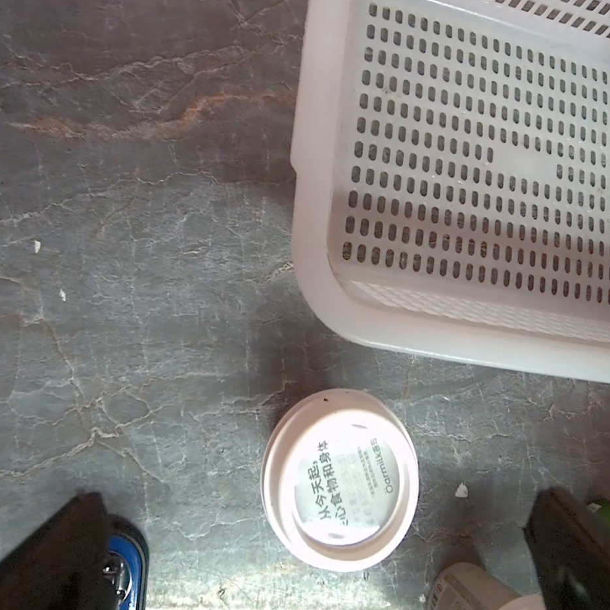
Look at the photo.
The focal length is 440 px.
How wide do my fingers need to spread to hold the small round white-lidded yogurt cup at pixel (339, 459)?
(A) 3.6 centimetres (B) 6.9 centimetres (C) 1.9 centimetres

(B) 6.9 centimetres

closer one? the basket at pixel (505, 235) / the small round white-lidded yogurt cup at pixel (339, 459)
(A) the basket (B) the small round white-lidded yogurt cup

(B) the small round white-lidded yogurt cup

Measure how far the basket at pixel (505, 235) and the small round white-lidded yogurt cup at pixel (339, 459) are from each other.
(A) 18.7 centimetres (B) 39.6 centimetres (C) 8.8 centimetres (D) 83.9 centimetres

(A) 18.7 centimetres

